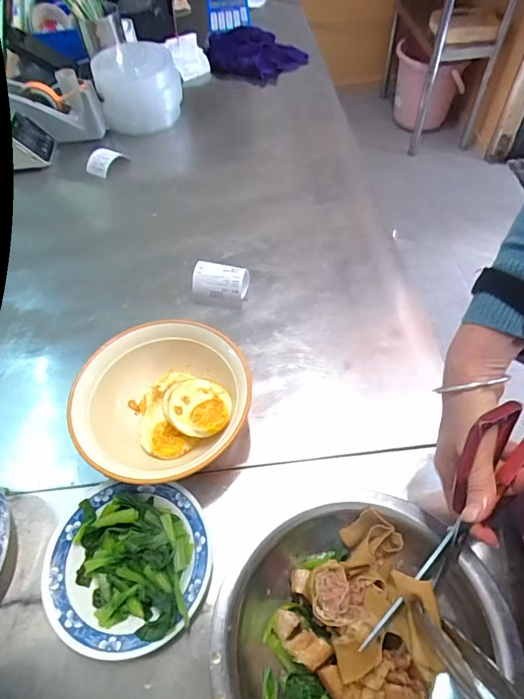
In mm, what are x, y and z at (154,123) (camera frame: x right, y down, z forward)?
(-234, -493, 986)

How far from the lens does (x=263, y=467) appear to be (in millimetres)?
631

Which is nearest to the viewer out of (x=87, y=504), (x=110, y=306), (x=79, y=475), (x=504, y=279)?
(x=504, y=279)

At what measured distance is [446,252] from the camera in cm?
178.9

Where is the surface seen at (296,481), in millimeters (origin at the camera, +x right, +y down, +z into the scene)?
(49, 185, 634)

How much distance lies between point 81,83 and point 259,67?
0.403 m

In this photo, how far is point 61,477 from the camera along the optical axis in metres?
0.564

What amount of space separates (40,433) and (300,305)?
41.1cm

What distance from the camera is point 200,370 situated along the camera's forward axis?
60.1 cm

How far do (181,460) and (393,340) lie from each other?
0.342 m

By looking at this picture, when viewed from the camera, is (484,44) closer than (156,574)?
No

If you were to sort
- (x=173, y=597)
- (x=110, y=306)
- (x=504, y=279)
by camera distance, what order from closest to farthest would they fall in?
(x=504, y=279) < (x=173, y=597) < (x=110, y=306)

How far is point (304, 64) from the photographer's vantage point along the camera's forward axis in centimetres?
109.1

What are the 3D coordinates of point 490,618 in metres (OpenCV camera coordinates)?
(0.208, 0.245, 0.412)

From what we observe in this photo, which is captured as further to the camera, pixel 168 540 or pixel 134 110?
pixel 134 110

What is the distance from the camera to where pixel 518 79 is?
1848 millimetres

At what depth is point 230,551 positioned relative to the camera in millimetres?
597

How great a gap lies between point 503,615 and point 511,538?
11.2 centimetres

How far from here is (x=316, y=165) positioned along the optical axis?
2.876 feet

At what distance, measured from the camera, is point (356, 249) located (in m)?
0.759

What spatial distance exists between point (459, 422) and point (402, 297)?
34.9 centimetres

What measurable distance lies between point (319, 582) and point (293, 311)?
1.265 feet

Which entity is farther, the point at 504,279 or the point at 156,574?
the point at 156,574
